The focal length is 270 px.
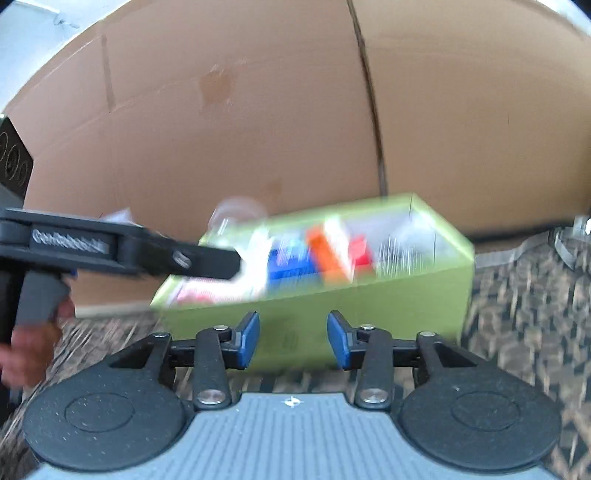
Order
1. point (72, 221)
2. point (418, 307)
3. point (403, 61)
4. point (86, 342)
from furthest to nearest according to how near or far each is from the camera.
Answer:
point (86, 342), point (403, 61), point (418, 307), point (72, 221)

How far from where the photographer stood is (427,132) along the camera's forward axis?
317 mm

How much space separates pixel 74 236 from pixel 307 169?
0.297 meters

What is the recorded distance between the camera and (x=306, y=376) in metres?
0.231

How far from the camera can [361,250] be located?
26.4cm

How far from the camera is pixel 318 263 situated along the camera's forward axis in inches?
10.02

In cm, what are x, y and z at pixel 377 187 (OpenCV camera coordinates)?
(11.9, -8.5, 35.5)

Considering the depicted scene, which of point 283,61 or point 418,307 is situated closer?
point 418,307

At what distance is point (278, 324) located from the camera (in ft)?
0.728

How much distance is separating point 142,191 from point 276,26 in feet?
0.966

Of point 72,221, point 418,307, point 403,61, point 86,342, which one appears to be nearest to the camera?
point 72,221

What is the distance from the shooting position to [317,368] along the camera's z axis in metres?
0.238

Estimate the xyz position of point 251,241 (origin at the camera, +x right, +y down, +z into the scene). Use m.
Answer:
(-0.051, -0.011, 0.354)

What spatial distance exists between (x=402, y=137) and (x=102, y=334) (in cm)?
52.3

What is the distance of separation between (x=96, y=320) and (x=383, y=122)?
1.779 feet

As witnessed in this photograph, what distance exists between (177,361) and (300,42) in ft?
1.182

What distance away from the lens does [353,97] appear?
0.306 meters

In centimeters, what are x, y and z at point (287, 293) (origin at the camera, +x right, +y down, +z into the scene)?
(-0.2, 3.3, 20.8)

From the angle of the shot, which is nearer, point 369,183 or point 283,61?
point 283,61

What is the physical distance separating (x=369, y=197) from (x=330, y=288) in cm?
20.2

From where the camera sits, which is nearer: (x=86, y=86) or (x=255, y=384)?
(x=255, y=384)

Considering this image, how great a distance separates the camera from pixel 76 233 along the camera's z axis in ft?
0.295

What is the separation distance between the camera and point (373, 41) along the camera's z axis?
269 mm
